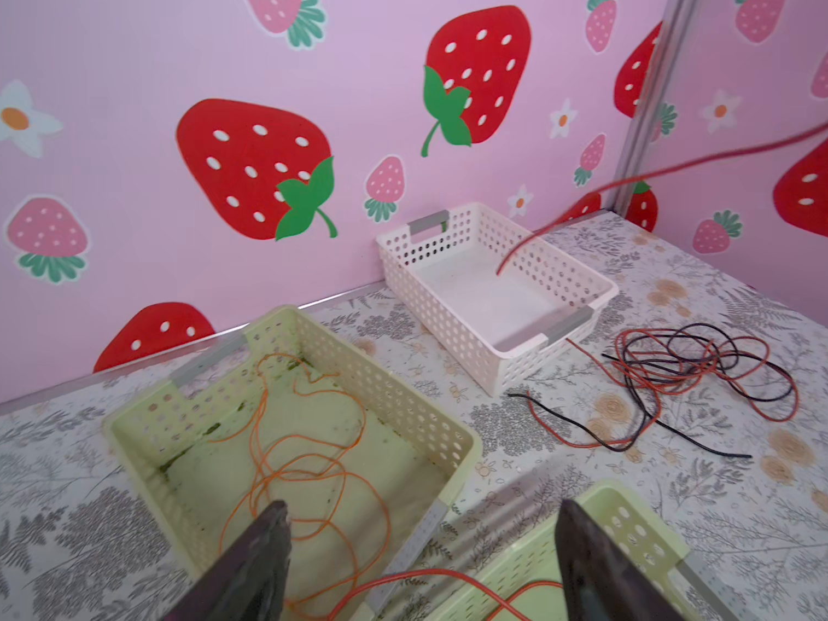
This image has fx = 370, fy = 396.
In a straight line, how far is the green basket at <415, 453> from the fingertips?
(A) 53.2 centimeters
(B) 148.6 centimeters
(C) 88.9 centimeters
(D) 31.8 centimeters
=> D
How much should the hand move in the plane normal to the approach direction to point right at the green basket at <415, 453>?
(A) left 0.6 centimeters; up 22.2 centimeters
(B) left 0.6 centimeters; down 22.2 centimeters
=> B
